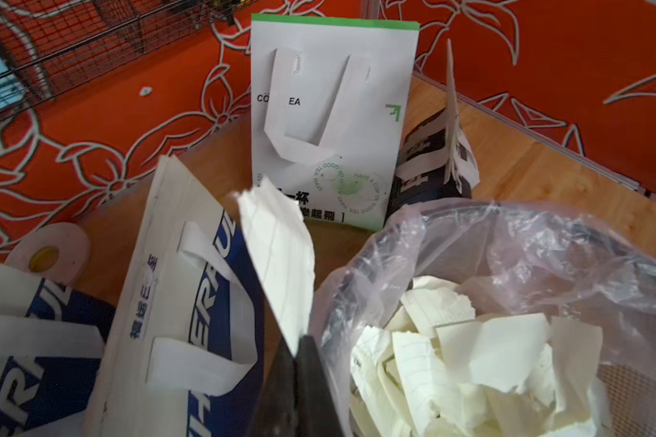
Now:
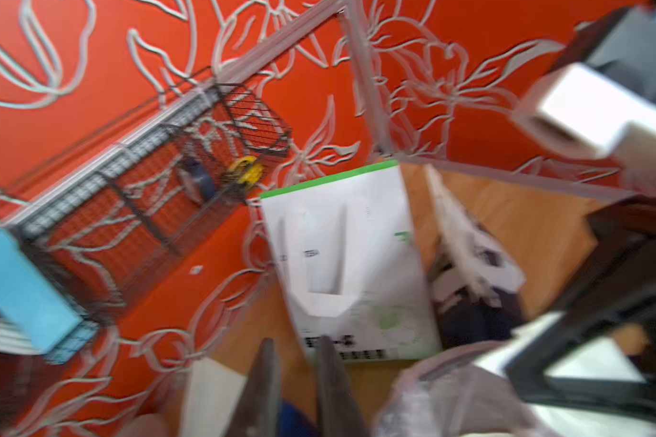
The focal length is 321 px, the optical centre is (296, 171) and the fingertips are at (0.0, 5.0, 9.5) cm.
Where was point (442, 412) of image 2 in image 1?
[422, 249]
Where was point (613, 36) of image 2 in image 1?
out of view
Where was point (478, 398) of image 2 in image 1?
[456, 244]
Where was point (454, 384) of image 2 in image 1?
[449, 225]
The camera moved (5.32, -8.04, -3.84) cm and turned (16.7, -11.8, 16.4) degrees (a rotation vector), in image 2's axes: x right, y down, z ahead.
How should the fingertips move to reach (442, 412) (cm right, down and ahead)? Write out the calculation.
Same point in image 1: (422, 249)
Lens distortion: small
Corrected for the turn = (422, 249) rotated by (-16.7, 11.8, -16.4) degrees = (564, 314)
Shift in x = 564 - 442 = 122 px
Pixels from centre = 564 - 296 = 268 px
Depth = (focal length * move right - pixels from centre * move ahead) / shift = (321 * 5.32 - 268 * (-3.84)) / 122 = (1707.72 - (-1029.12)) / 122 = 2736.84 / 122 = 22.4 cm
Right of the camera ~ 10.2 cm
Down from the camera ~ 15.8 cm
Offset = (right, down, depth) - fingertips = (10.2, 15.8, 22.4) - (0.0, 5.0, 9.5) = (10.2, 10.8, 12.9) cm
Would the fingertips close on that exact spot? no
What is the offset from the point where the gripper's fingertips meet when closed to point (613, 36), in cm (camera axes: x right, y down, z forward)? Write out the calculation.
Same point in image 1: out of view, so can't triangulate
Depth by eye ~ 11.5 cm
Right of the camera ~ 11.4 cm
Down from the camera ~ -4.5 cm
Offset = (right, down, depth) - fingertips = (11.4, -4.5, 11.5) - (0.0, 5.0, 9.5) = (11.4, -9.5, 2.0) cm
Would the fingertips close on that exact spot? no
